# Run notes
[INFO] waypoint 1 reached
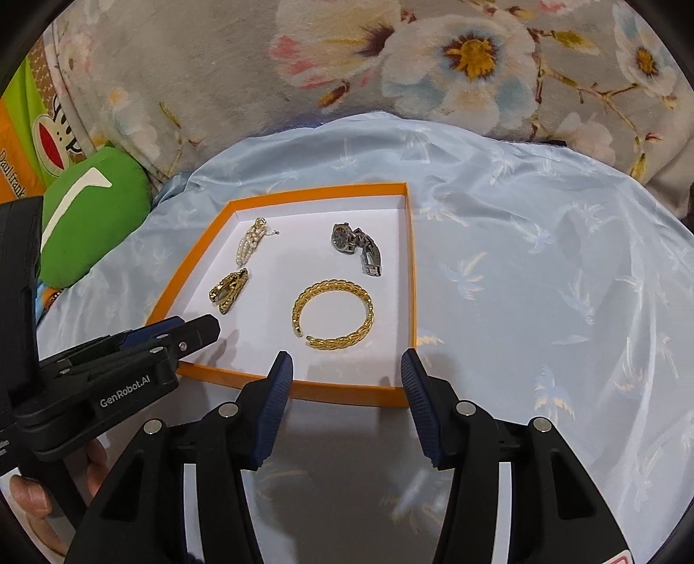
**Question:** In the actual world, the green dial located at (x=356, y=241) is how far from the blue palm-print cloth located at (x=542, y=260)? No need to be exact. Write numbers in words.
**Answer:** seventeen centimetres

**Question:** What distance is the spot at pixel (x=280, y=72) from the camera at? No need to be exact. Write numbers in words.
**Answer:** twenty-seven centimetres

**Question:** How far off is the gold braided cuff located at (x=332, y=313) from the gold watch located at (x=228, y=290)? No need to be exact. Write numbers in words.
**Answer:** ten centimetres

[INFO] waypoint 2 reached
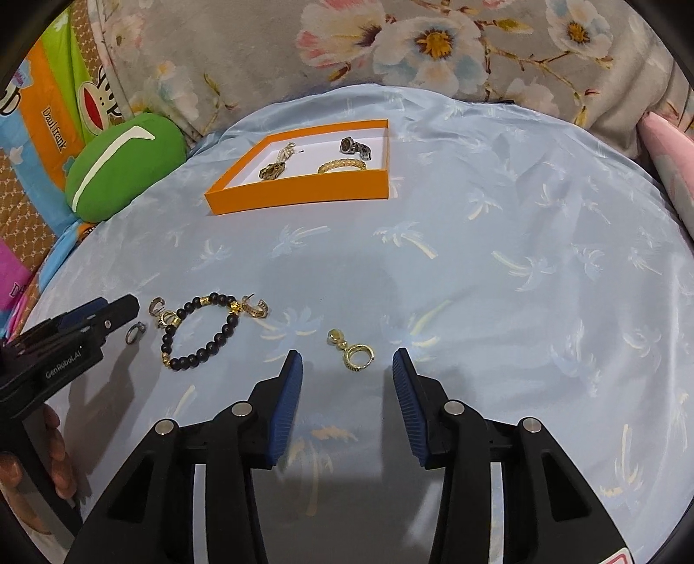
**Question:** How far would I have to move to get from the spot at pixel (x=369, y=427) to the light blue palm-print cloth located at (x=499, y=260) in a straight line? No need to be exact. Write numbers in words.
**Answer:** fifteen centimetres

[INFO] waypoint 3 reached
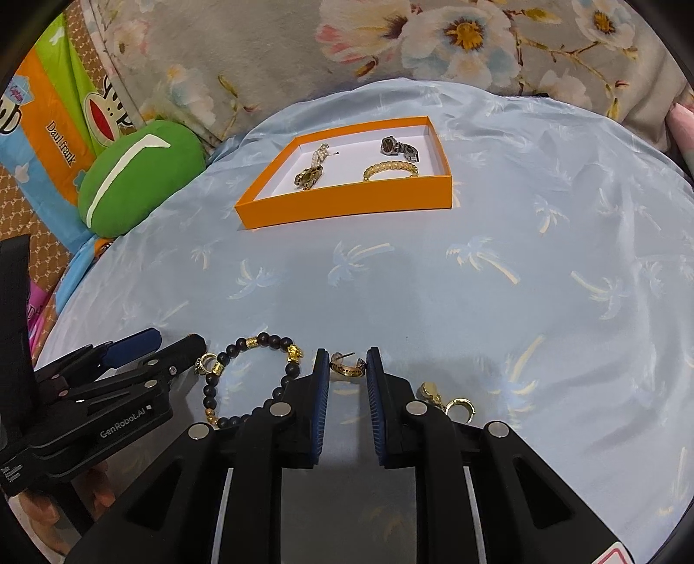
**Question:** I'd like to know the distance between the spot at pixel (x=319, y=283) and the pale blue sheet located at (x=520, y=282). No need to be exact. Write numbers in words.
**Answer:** fourteen centimetres

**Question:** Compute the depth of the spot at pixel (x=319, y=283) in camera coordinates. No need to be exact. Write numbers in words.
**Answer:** nineteen centimetres

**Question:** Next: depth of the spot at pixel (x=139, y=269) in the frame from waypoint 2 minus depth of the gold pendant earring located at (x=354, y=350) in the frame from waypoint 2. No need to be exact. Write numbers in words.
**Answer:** nine centimetres

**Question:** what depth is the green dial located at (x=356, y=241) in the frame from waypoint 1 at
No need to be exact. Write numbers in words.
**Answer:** twenty-three centimetres

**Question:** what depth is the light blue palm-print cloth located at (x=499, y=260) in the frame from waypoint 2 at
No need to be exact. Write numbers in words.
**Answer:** eighteen centimetres

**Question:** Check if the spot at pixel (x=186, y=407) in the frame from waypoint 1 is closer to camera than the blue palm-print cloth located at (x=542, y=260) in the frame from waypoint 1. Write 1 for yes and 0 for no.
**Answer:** 1

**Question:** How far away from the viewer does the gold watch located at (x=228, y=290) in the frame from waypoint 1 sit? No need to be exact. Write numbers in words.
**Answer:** twenty-two centimetres

